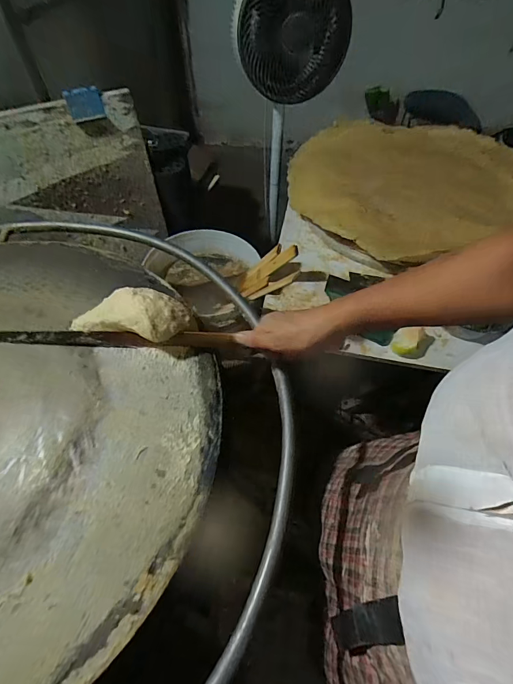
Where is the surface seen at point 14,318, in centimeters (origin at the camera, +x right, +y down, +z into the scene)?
(-35.5, -3.5, 53.2)

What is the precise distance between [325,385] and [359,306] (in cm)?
94.5

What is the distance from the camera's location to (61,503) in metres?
0.397

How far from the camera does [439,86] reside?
1.840 metres

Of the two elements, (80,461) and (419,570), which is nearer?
(419,570)

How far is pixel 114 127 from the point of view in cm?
80.0

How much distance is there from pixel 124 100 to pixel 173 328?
0.613 meters

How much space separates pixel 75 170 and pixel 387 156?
84.9cm

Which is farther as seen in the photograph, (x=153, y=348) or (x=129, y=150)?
(x=129, y=150)

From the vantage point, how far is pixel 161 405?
463 millimetres

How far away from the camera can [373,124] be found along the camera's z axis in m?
1.123

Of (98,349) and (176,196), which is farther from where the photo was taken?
(176,196)

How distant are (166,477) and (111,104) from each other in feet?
2.535

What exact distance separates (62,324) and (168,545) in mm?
340

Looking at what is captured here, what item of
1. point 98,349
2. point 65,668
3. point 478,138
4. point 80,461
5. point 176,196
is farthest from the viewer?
point 478,138

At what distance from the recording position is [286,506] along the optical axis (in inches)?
16.22

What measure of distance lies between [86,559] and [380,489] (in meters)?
0.314

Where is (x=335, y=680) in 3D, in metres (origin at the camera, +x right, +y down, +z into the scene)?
(0.107, 0.458, 0.492)

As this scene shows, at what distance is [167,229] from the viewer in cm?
100.6

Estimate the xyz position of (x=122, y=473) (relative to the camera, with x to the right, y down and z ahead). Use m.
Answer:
(-0.153, 0.150, 0.416)

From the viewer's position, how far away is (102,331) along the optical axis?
48.6 centimetres

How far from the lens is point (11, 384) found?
471 mm

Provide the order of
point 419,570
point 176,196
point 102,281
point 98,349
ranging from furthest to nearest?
point 176,196 > point 102,281 > point 98,349 > point 419,570
